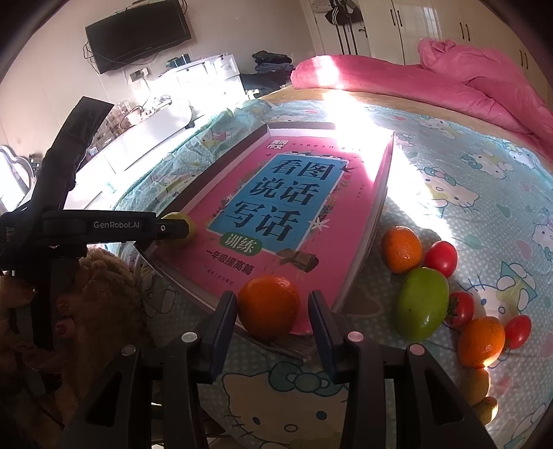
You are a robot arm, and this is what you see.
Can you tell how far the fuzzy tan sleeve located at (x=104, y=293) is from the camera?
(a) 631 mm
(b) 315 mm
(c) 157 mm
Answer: (c) 157 mm
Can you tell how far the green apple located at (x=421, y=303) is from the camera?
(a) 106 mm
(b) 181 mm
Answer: (a) 106 mm
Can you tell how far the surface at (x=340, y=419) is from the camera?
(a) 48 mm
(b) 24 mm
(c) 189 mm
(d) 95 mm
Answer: (d) 95 mm
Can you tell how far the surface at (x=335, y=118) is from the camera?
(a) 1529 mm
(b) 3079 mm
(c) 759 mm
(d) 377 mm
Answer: (d) 377 mm
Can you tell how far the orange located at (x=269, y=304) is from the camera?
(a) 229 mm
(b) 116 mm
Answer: (b) 116 mm
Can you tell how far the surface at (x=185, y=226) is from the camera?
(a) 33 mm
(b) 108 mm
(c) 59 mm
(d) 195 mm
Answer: (d) 195 mm
